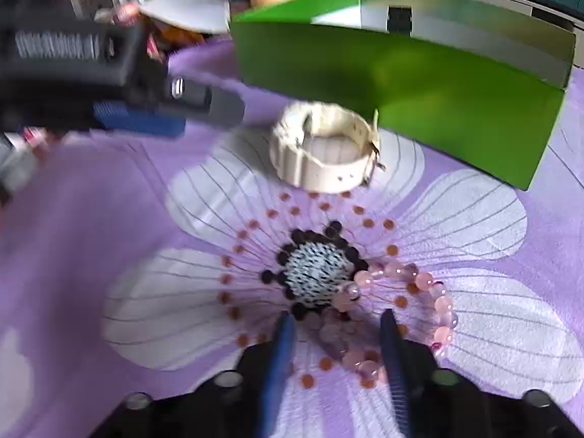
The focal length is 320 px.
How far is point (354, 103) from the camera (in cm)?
21.5
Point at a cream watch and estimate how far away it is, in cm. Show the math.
Position in the image: (298, 168)
Edge pixels: (270, 143), (379, 152)
Apparent size = sqrt((379 - 270)**2 + (152 - 143)**2) = 109 px
Actual size ~ 6.1 cm
Depth = focal length * actual size / apparent size = 320 * 6.1 / 109 = 17.9 cm
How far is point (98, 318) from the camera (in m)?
0.139
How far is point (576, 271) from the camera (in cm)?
13.6
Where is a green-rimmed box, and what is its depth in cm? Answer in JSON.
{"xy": [474, 85], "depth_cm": 14.6}
